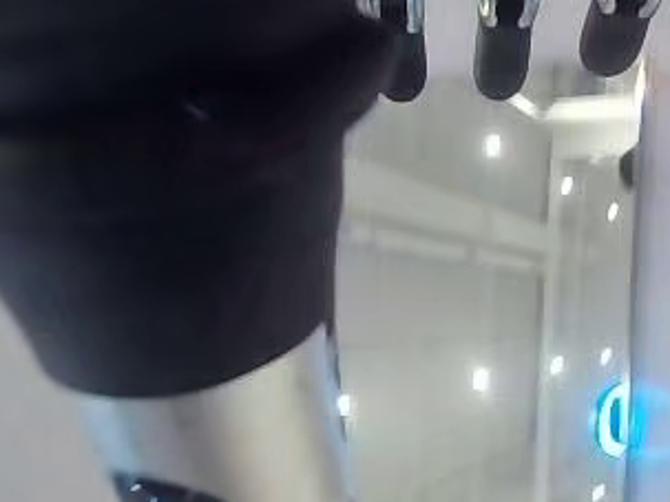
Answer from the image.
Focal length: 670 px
Depth estimate for the spot at [54, 264], please. (in cm)
~5.9 cm
Depth estimate for the spot at [169, 392], please. (in cm)
~6.7 cm
Depth estimate for the spot at [321, 184], please. (in cm)
~6.1 cm
Depth estimate for the spot at [273, 326], please. (in cm)
~6.6 cm
Depth estimate for the spot at [507, 45], please. (in cm)
~15.8 cm
Depth estimate for the spot at [514, 71], please. (in cm)
~16.8 cm
is the spot at [326, 273] closer than 3.4 cm to the camera
no
What is the true 3D distance from the spot at [169, 392] to the spot at [514, 71]? (in cm)
~13.3 cm
